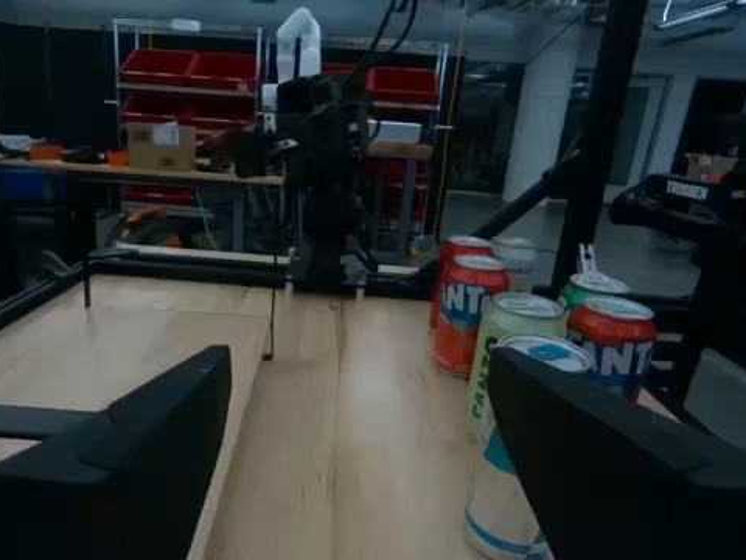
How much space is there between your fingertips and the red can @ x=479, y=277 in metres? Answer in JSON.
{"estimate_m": 0.415}

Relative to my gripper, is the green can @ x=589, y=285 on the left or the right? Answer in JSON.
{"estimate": "right"}

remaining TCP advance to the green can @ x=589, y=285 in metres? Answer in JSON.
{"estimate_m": 0.340}

